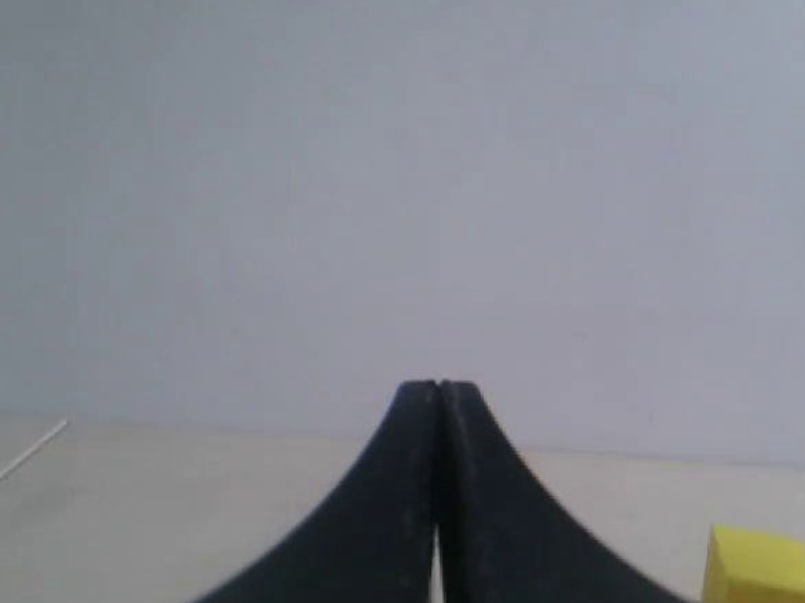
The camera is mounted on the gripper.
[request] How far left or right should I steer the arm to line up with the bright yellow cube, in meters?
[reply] Right by 0.203 metres
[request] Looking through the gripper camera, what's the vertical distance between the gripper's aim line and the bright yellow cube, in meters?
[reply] Down by 0.274 metres
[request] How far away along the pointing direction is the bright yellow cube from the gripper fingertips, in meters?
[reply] 0.238 metres
